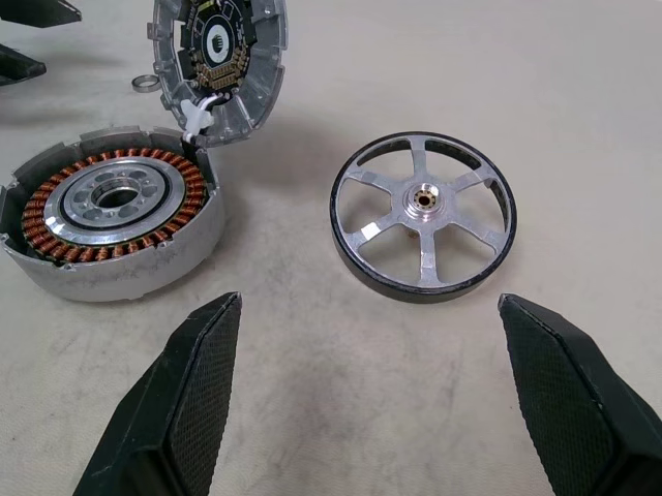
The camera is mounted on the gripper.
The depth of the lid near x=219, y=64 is 17.8 centimeters.
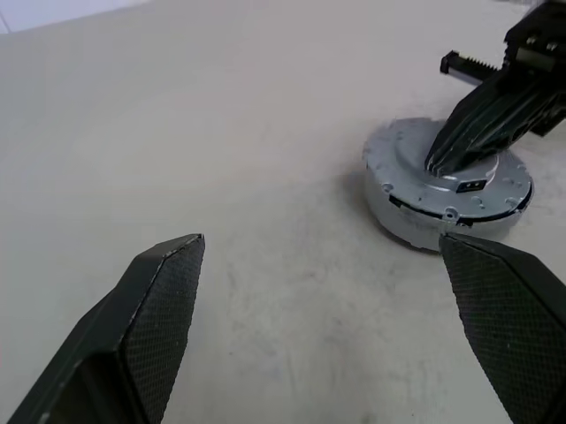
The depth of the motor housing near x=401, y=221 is 18.5 centimeters.
